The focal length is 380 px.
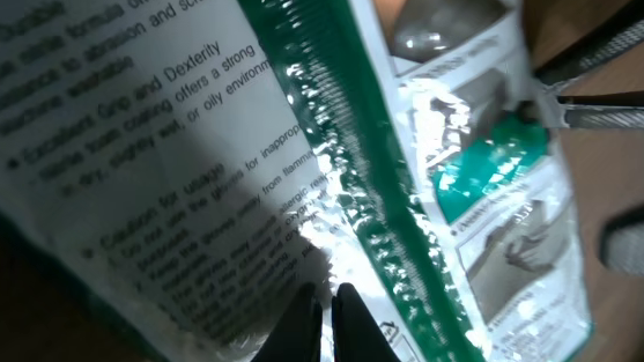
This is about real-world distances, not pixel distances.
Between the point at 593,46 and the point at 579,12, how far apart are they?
0.115ft

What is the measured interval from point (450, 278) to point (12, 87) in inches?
4.82

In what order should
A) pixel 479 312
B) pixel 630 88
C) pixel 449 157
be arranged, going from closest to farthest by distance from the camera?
pixel 449 157 → pixel 479 312 → pixel 630 88

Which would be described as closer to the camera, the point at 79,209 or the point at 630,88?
the point at 79,209

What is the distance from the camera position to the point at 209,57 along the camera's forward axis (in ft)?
0.24

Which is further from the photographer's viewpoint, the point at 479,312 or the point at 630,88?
the point at 630,88

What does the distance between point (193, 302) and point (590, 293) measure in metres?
0.23

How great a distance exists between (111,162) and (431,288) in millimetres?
98

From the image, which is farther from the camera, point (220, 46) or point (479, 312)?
point (479, 312)

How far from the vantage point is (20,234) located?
66 mm

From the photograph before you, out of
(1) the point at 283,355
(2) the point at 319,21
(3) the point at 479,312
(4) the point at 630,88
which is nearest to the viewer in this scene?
(1) the point at 283,355

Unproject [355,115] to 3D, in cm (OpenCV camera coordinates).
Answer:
(0.8, -1.7, 9.4)

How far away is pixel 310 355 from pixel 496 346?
115 mm

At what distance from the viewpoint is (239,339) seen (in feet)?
0.30

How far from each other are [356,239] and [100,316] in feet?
0.20

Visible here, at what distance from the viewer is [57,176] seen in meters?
0.07

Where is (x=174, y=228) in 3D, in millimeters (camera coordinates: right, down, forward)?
(-31, 10, 78)

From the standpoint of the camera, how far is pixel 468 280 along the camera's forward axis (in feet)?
0.43

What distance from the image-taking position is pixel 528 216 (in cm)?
13.8

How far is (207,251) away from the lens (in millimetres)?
83

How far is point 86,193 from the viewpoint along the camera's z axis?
0.07m

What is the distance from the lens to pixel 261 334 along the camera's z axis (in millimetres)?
95

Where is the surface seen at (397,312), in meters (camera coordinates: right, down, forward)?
(0.023, 0.040, 0.115)
